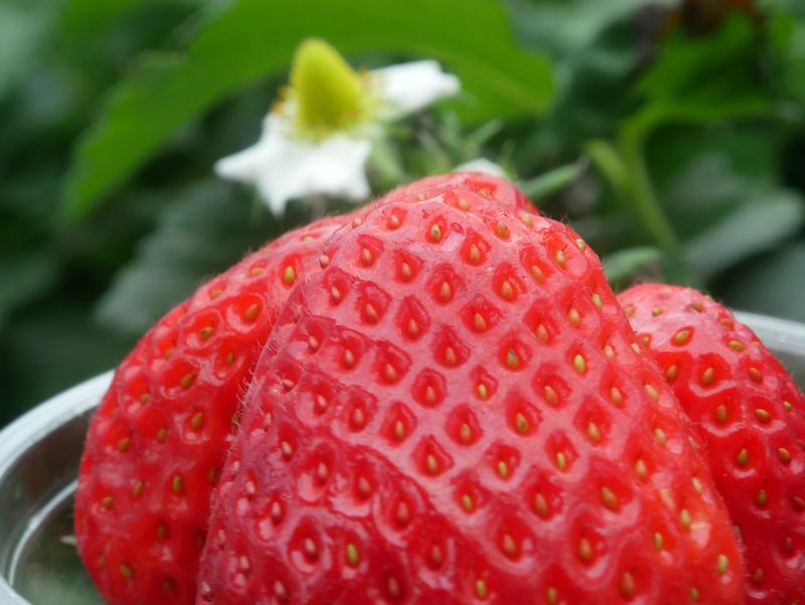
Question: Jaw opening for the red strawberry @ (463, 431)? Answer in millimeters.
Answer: 32 millimeters or so.

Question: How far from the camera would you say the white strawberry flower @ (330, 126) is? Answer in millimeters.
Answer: 231 millimeters from the camera.

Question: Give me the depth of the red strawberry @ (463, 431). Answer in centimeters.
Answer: That's 14.1 centimeters.

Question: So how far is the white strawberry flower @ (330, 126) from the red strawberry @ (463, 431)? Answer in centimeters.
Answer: ~9.6 centimeters

